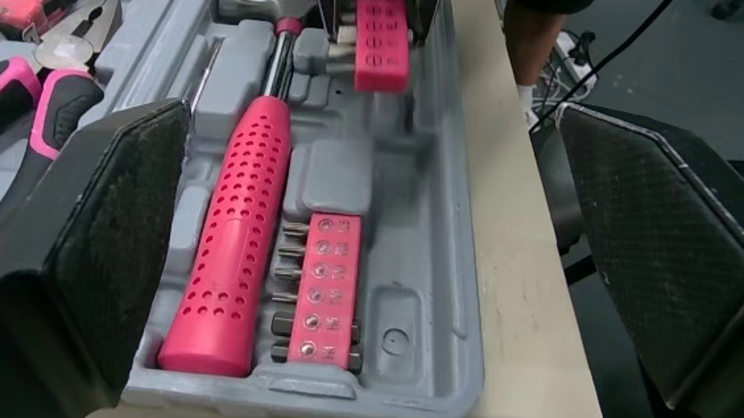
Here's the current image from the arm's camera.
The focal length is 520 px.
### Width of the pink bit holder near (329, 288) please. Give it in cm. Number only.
1.7

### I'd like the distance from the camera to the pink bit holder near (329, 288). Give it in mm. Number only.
149

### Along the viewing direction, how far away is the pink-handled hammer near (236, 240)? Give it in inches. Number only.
6.2

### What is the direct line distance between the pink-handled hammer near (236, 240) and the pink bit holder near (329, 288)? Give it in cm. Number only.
3.2

